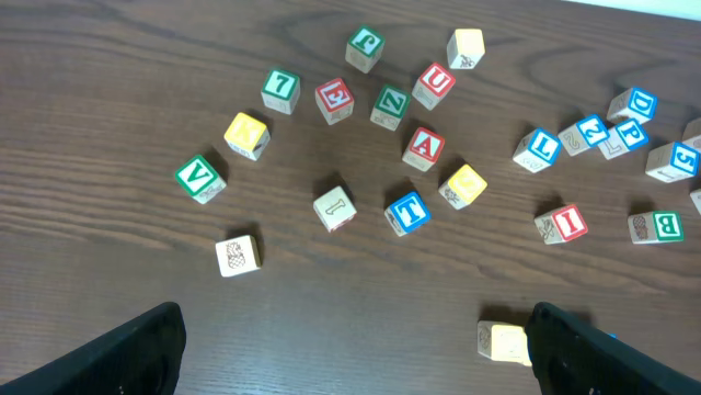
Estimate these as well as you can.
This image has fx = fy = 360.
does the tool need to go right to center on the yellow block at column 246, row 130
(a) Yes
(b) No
(b)
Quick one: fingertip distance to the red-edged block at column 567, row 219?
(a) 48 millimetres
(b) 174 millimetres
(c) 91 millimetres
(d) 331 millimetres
(d)
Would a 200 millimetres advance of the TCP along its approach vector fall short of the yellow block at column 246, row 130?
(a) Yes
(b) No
(a)
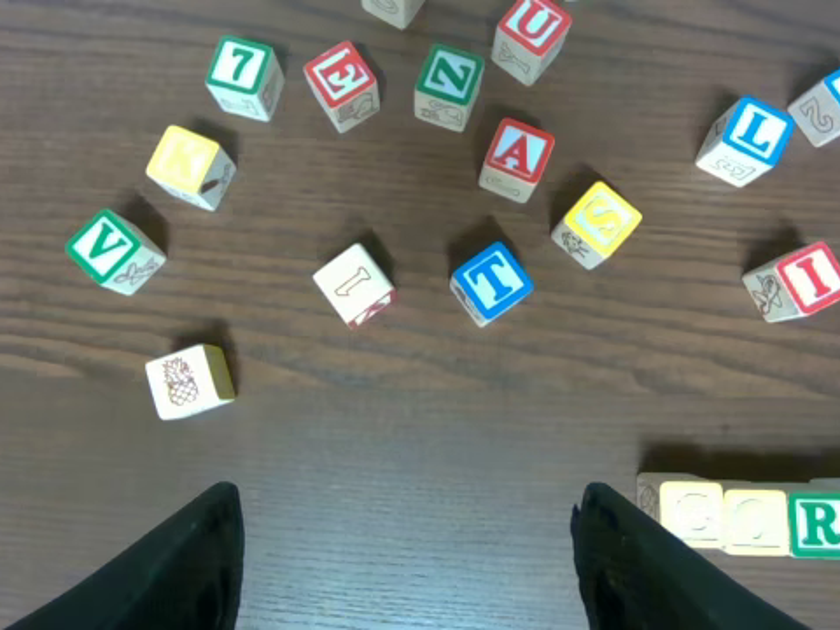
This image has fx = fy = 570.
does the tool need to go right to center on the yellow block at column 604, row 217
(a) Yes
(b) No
(a)
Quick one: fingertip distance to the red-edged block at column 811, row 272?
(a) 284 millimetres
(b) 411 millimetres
(a)
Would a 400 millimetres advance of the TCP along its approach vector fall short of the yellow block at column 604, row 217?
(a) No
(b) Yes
(a)
